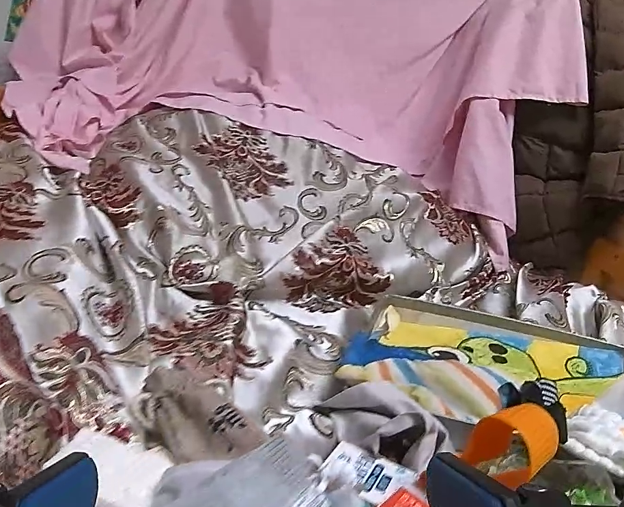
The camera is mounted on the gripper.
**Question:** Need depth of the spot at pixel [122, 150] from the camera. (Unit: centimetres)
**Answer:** 75.0 cm

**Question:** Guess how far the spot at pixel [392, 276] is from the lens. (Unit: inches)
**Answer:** 28.7 in

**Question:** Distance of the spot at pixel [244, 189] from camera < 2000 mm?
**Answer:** yes

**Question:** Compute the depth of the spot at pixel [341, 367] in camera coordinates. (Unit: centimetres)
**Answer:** 47.1 cm

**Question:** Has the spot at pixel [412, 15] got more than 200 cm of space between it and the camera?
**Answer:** no

